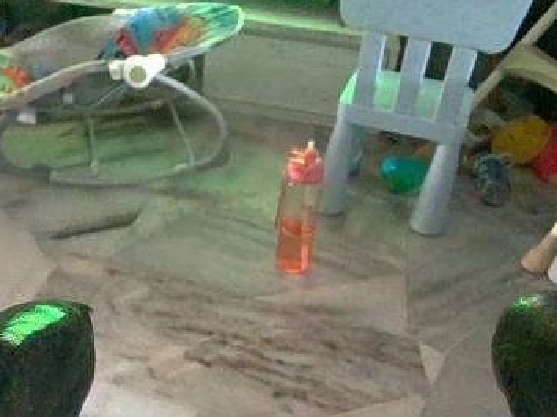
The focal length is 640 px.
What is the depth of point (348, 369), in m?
1.14
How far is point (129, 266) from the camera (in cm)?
132.6
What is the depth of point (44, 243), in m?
1.37
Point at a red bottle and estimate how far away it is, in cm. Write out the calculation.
Location: (302, 173)
Endpoints: (278, 204), (319, 210)
Size in the image = √((319 − 278)² + (210 − 204)²) = 41 px
Real size ≈ 8.2 cm
Depth = focal length × real size ÷ size in the image = 640 × 8.2 ÷ 41 = 128.0 cm
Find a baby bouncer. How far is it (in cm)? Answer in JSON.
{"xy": [99, 68], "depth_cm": 144.6}
